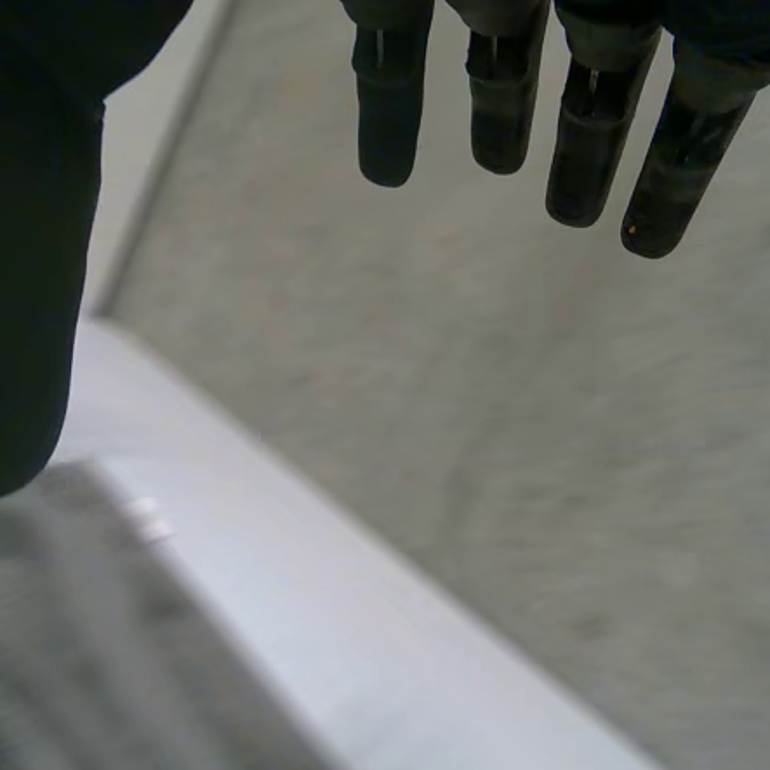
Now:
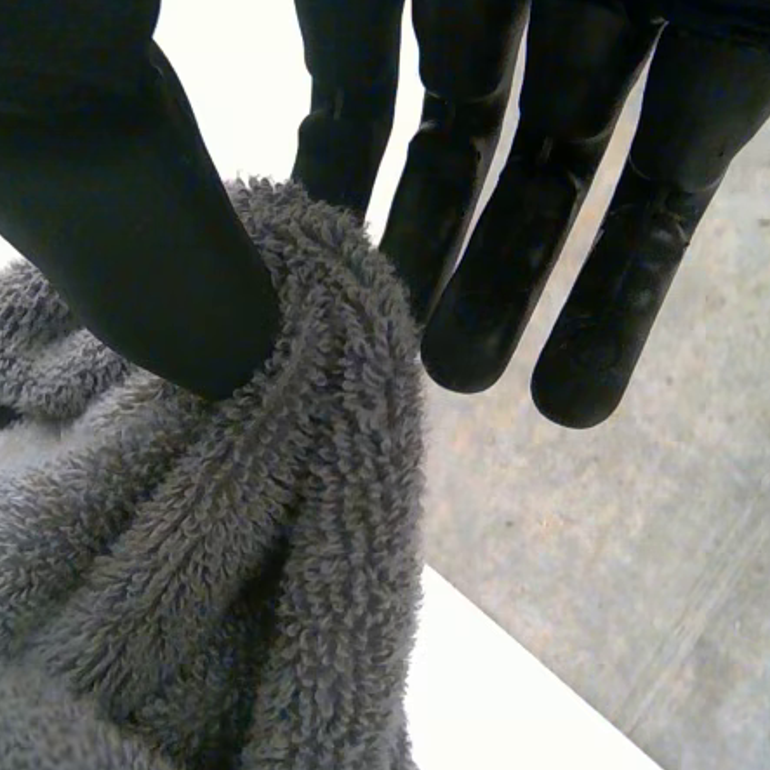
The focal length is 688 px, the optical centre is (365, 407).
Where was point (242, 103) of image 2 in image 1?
out of view
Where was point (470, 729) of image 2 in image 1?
[245, 551]
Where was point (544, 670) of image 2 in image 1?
[332, 505]
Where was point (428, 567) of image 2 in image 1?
[233, 423]
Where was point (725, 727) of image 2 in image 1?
[470, 537]
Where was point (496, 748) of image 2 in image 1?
[267, 565]
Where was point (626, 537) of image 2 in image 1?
[399, 386]
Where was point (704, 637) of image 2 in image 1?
[457, 466]
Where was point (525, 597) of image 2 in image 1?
[317, 443]
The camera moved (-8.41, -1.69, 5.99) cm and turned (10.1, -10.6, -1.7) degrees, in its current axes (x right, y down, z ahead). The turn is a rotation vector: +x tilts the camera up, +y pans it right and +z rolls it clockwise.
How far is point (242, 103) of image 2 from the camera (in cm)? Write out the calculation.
Same point in image 1: out of view, so can't triangulate
Depth by eye ≈ 103.4 cm
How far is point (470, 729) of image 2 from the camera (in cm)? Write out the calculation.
Same point in image 1: (245, 551)
Lens distortion: small
Without the rotation = (245, 551) rotated by (-10.1, 10.6, 1.7) degrees = (365, 679)
Parallax in x = 365 − 470 = -105 px
Pixels from centre = 365 − 365 = 0 px
Depth = (focal length × move right − pixels from centre × move ahead) / parallax = (688 × (-8.41) − 0 × 5.99) / (-105) = (-5786.08 − 0) / (-105) = -5786.08 / (-105) = 55.1 cm
